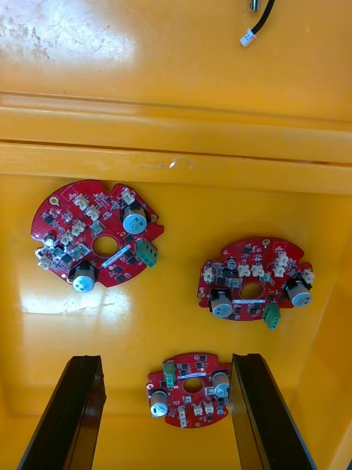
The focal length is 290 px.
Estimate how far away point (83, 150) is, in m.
0.135
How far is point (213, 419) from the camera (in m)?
0.293
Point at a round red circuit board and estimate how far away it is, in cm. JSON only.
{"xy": [61, 213], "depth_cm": 20.0}
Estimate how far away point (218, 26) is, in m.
0.173
